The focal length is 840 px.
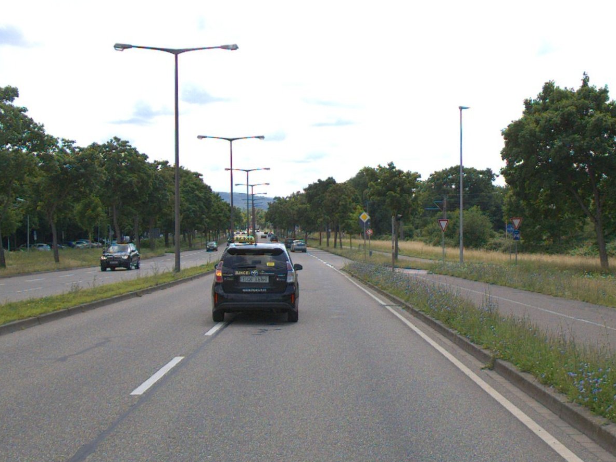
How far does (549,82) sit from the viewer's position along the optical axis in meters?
50.6

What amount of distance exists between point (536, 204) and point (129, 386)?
49.6m

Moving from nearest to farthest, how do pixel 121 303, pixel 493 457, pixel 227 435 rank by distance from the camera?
pixel 493 457 → pixel 227 435 → pixel 121 303

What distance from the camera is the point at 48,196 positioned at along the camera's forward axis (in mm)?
64721

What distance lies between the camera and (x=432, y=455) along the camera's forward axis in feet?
20.4

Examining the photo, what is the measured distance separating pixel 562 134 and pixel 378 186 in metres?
24.6

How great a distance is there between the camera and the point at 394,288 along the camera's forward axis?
2566 cm

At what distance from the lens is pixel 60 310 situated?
17.6m

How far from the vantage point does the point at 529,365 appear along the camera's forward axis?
31.6 ft

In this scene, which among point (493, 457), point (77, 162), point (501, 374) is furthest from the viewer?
point (77, 162)

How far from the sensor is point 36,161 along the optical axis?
51.8m

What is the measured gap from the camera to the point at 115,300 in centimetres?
2230

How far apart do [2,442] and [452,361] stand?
640 centimetres

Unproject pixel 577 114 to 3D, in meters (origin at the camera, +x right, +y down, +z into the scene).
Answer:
(15.63, -6.44, 48.24)

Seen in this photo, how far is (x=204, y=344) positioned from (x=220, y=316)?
2.85m

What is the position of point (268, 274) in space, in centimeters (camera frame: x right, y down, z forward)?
(-73, 77, 1571)

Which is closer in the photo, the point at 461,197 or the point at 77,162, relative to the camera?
the point at 461,197

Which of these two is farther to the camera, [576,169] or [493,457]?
[576,169]

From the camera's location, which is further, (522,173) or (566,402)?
(522,173)

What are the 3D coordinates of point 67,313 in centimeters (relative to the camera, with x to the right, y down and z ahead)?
(-505, 166, 1786)

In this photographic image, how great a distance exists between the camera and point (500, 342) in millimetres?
11269

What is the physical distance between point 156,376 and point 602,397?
203 inches

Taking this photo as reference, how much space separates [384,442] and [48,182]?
2360 inches
